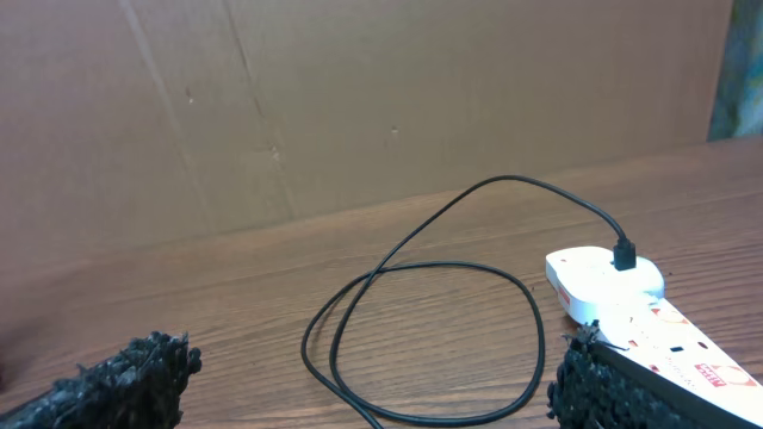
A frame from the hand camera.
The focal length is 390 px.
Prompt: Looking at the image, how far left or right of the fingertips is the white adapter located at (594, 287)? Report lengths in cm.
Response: To line the gripper up with the white adapter located at (594, 287), it needs to move 16.2 cm to the right.

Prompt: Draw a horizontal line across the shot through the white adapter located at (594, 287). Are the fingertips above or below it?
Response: The fingertips appear below the white adapter located at (594, 287) in the shot.

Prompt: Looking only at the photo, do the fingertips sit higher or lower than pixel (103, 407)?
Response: The fingertips are higher in the photo.

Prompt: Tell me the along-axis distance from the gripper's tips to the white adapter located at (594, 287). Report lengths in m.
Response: Along the gripper's pointing direction, the white adapter located at (594, 287) lies ahead of the fingertips by 0.170 m.

